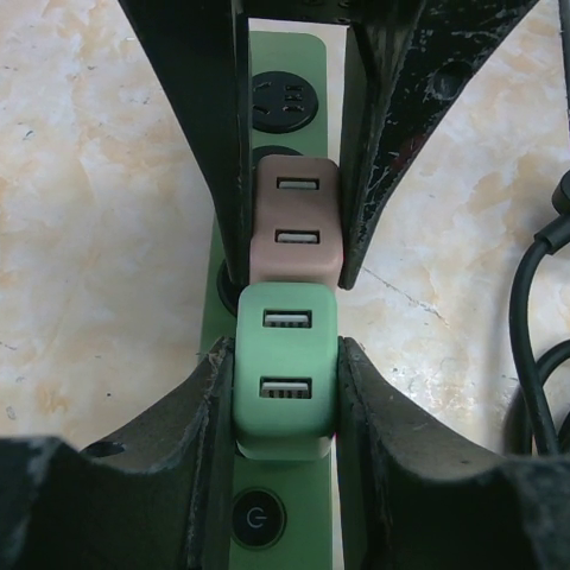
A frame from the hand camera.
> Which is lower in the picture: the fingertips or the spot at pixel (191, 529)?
The spot at pixel (191, 529) is lower in the picture.
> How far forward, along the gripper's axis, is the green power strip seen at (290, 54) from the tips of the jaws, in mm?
159 millimetres along the approach axis.
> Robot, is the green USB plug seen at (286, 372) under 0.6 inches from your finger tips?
no
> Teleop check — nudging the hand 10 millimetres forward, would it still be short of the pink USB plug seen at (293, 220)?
yes
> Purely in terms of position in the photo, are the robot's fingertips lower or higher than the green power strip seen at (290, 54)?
In the photo, the robot's fingertips appear lower than the green power strip seen at (290, 54).
